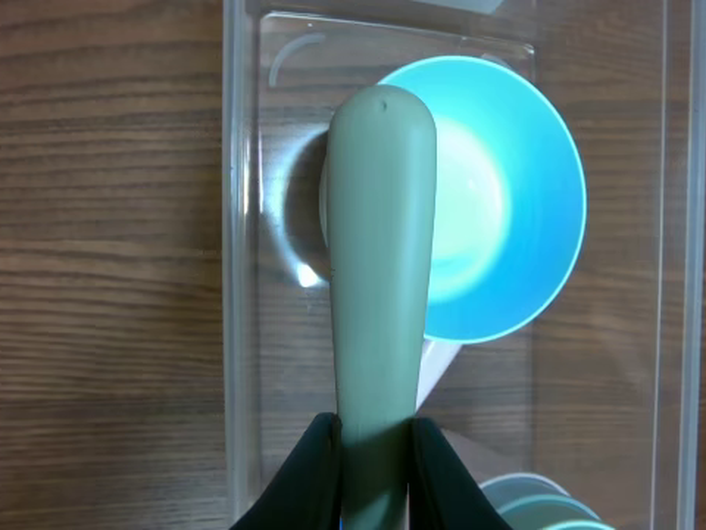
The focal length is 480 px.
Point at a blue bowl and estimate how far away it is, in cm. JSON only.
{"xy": [511, 220], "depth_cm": 24.8}
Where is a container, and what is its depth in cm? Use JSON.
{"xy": [562, 402], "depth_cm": 27.7}
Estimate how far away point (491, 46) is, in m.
0.269
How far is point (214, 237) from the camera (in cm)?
23.4
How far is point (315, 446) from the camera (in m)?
0.078
